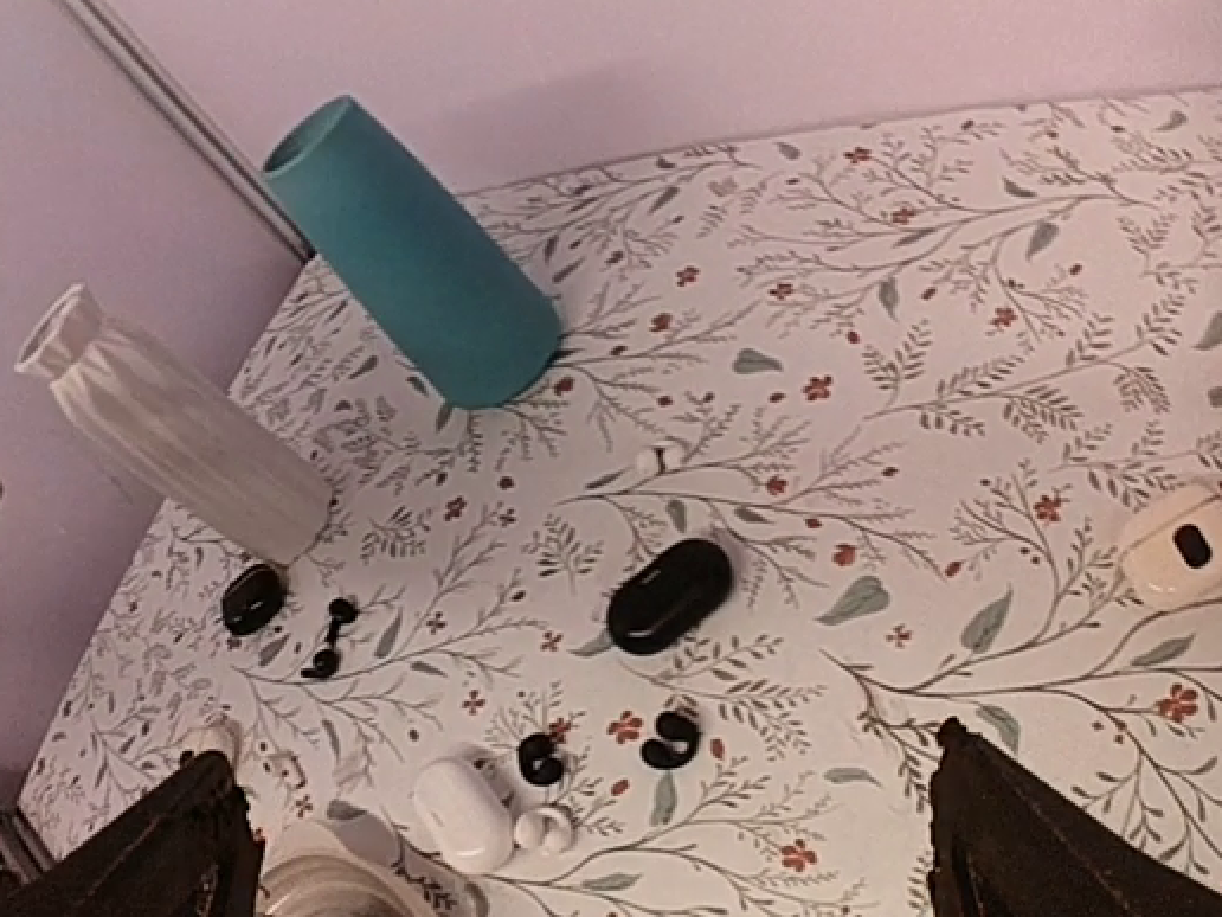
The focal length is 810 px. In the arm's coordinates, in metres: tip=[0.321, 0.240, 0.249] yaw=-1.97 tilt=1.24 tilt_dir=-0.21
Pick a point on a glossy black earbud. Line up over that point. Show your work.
Glossy black earbud: pixel (678, 745)
Where the gripper would land: (899, 902)
Offset right in the picture ≈ -0.084 m
Offset up in the picture ≈ 0.087 m
Picture right, in the arm's axes = (cos(yaw), sin(yaw)) = (cos(-1.97), sin(-1.97)) = (-0.389, -0.921)
Picture up, in the arm's axes = (-sin(yaw), cos(yaw)) = (0.921, -0.389)
Move = offset right × picture right + offset up × picture up = -0.084 × (-0.389, -0.921) + 0.087 × (0.921, -0.389) = (0.113, 0.044) m
Target = tip + move = (0.321, 0.240) + (0.113, 0.044) = (0.434, 0.284) m
Distance to move = √(0.113² + 0.044²) = 0.121 m
Lined up before the move (within 0.02 m)? 0.121 ≥ 0.02, so no
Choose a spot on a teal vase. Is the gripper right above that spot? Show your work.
Teal vase: pixel (415, 259)
Where the gripper would land: (899, 902)
Offset right in the picture ≈ -0.169 m
Offset up in the picture ≈ 0.346 m
Picture right, in the arm's axes = (cos(yaw), sin(yaw)) = (cos(-1.97), sin(-1.97)) = (-0.389, -0.921)
Picture up, in the arm's axes = (-sin(yaw), cos(yaw)) = (0.921, -0.389)
Move = offset right × picture right + offset up × picture up = -0.169 × (-0.389, -0.921) + 0.346 × (0.921, -0.389) = (0.384, 0.021) m
Target = tip + move = (0.321, 0.240) + (0.384, 0.021) = (0.705, 0.261) m
Distance to move = √(0.384² + 0.021²) = 0.385 m
Lined up (within 0.02 m)? 0.385 ≥ 0.02, so no
